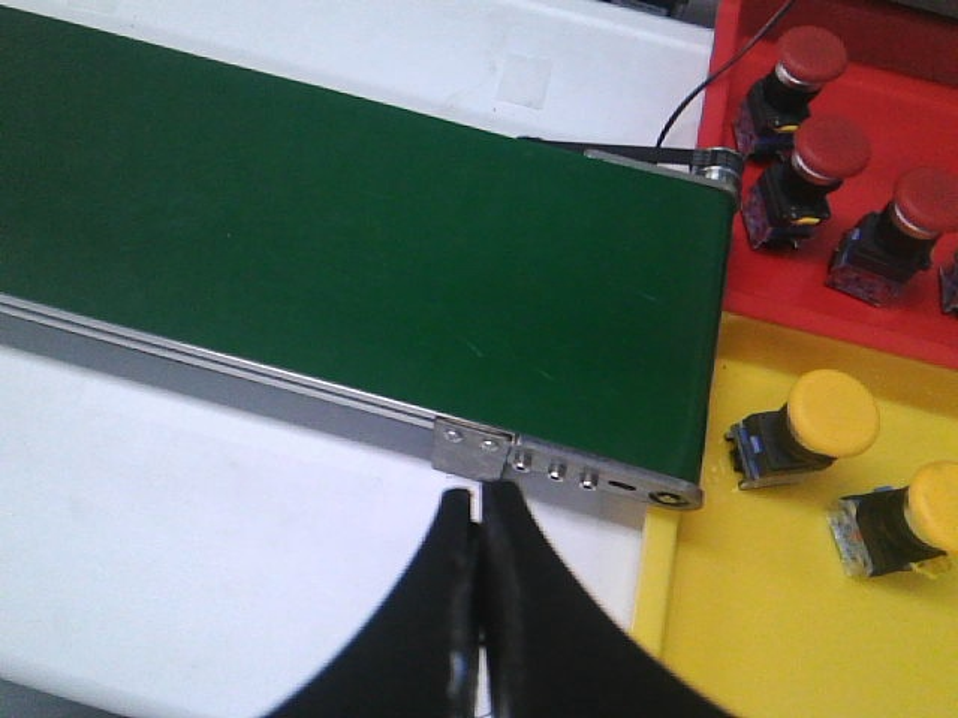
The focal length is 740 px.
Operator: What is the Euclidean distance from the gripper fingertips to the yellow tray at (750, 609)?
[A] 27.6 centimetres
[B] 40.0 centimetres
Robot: [A] 27.6 centimetres
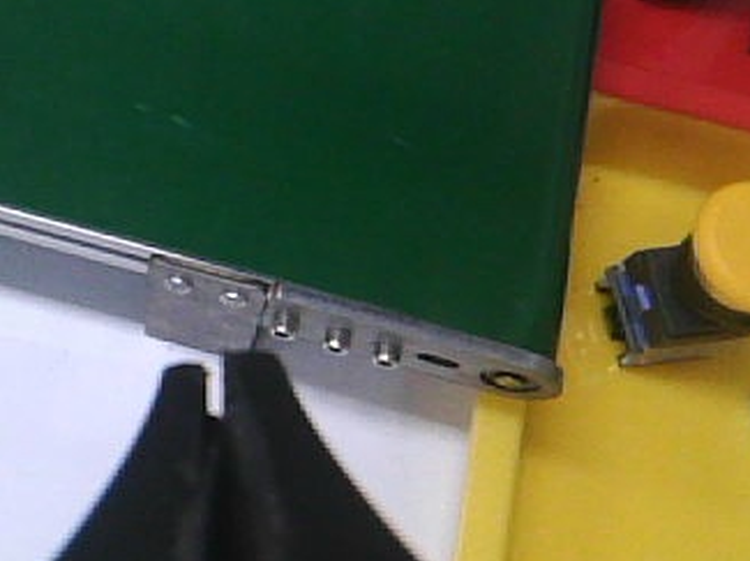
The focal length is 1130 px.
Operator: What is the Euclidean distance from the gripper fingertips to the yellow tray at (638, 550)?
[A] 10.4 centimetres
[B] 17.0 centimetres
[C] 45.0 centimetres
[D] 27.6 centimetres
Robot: [D] 27.6 centimetres
